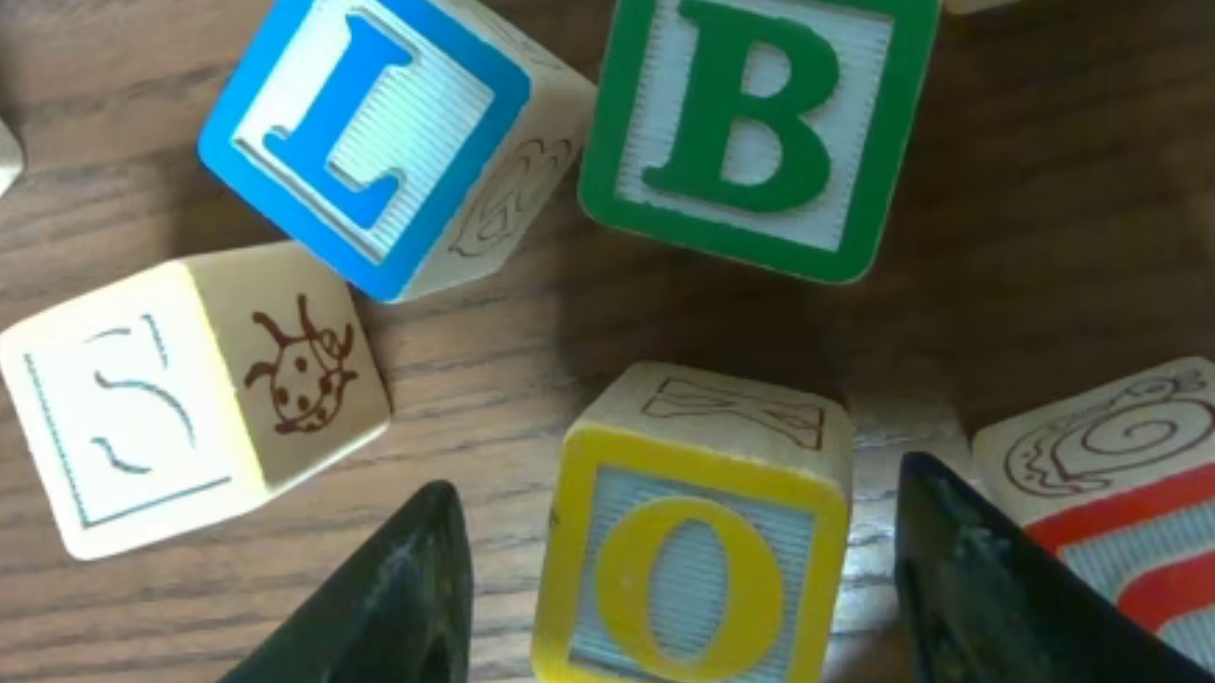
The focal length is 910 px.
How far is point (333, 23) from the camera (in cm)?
9.6
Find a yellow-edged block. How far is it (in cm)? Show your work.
Position in the image: (698, 542)
Endpoints: (553, 520), (840, 575)
Span in the image = √((840 - 553)² + (575 - 520)²) = 292 px
Actual span ≈ 3.0 cm
Depth = focal length · actual span / span in the image = 910 · 3.0 / 292 = 9.3 cm
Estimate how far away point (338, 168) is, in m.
0.10
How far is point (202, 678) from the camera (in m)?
0.14
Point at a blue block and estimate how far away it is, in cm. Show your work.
Position in the image: (369, 85)
Endpoints: (285, 230), (433, 4)
Span in the image = √((433 - 285)² + (230 - 4)²) = 270 px
Actual span ≈ 3.0 cm
Depth = focal length · actual span / span in the image = 910 · 3.0 / 270 = 10.1 cm
